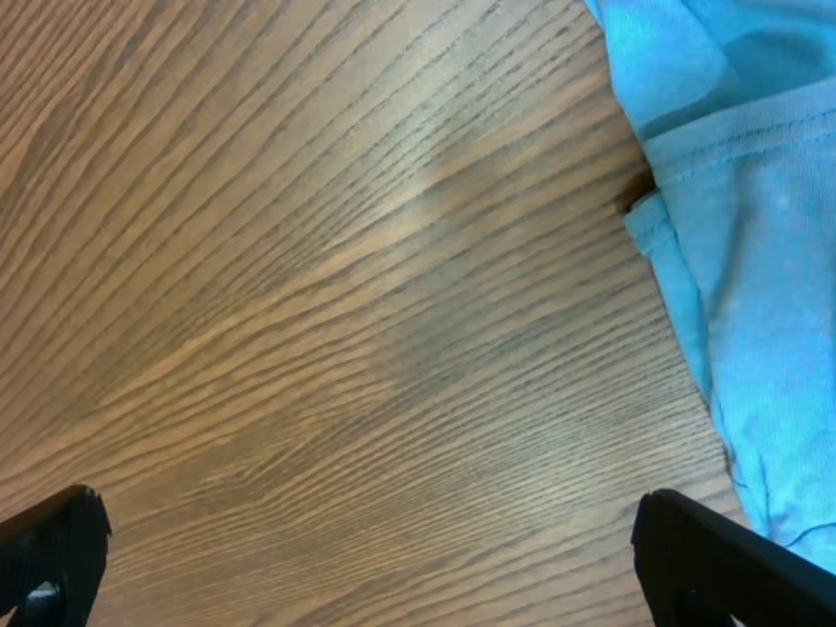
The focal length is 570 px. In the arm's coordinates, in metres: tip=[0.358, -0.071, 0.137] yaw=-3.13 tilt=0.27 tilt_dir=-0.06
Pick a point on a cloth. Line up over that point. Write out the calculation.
Cloth: at (775, 87)
Where the gripper would land: (468, 258)
Error right in the image ≈ 0.090 m
Error up in the image ≈ 0.065 m
Image right, in the arm's axes = (cos(yaw), sin(yaw)) = (cos(-3.13), sin(-3.13)) = (-1.000, -0.012)
Image up, in the arm's axes = (-sin(yaw), cos(yaw)) = (0.012, -1.000)
Move = error right * image right + error up * image up = 0.090 * (-1.000, -0.012) + 0.065 * (0.012, -1.000) = (-0.089, -0.066) m
New position = tip + move = (0.358, -0.071) + (-0.089, -0.066) = (0.269, -0.137) m
Length of the move = sqrt((-0.089)^2 + (-0.066)^2) = 0.111 m
Lined up before moving (within 0.02 m)? 0.111 >= 0.02, so no
